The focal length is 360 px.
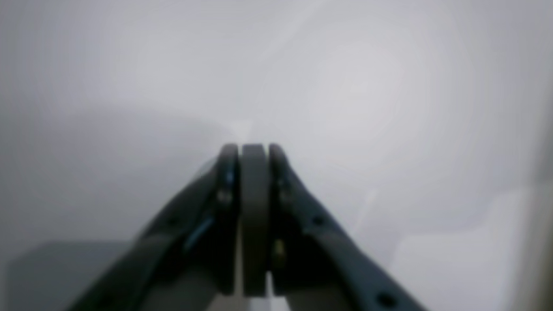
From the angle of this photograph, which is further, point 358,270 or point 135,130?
point 135,130

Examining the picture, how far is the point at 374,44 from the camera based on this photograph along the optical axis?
133mm

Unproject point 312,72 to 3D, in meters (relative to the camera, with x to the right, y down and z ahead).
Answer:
(0.012, -0.029, 0.130)

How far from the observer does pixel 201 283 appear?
86 millimetres

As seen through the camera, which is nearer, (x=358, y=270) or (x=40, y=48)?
(x=358, y=270)

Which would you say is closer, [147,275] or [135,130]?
[147,275]

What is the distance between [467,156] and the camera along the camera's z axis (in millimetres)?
134

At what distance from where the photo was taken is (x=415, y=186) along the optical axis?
5.20 inches

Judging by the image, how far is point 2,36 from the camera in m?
0.119

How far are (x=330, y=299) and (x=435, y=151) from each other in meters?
0.084

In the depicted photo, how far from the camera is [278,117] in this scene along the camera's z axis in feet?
0.419

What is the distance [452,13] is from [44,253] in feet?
0.553

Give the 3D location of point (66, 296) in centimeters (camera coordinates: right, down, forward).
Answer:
(-7.5, 5.0, 11.6)

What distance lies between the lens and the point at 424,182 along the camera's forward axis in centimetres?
13.2

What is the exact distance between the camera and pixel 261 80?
12.7cm

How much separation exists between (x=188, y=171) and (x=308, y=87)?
52 millimetres

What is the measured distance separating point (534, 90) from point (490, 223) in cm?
5.1

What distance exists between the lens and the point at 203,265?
3.33 inches

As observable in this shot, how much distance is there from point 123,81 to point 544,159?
154mm

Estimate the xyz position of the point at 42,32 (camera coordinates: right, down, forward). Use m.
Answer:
(-0.081, -0.043, 0.120)
